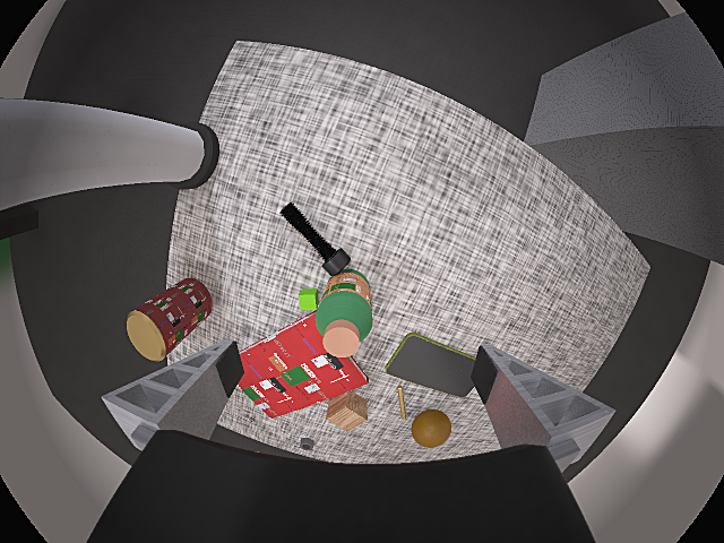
The cube at column 347, row 411 — depth (inches)? Leave out the unit.
Answer: 13.0
What depth does the camera see the book at column 295, row 370 at (inches)? Leave out the unit.
Answer: 13.5
At what distance from the camera does the block at column 309, row 299 appear (inches)? Leave out the unit.
Answer: 11.9
Determine whether the phone at column 432, row 365 or the bolt at column 322, row 248 is closer to the camera.
Answer: bolt
